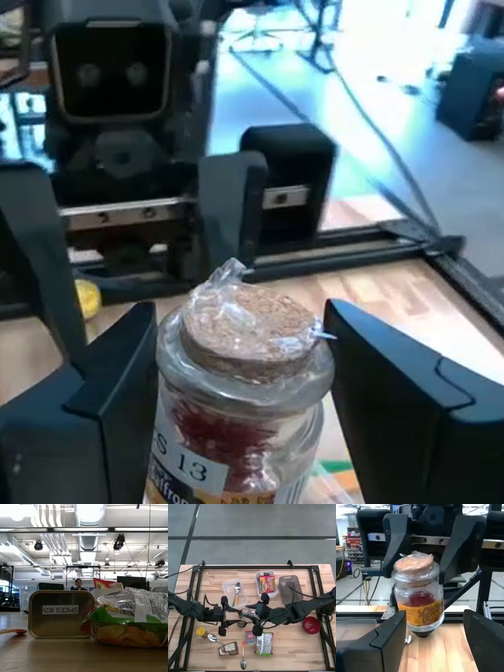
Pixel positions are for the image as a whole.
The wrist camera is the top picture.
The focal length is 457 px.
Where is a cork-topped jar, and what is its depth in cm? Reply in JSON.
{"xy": [244, 378], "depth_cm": 8.3}
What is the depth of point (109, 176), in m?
0.185
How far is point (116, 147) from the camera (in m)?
0.184
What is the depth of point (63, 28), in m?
0.155
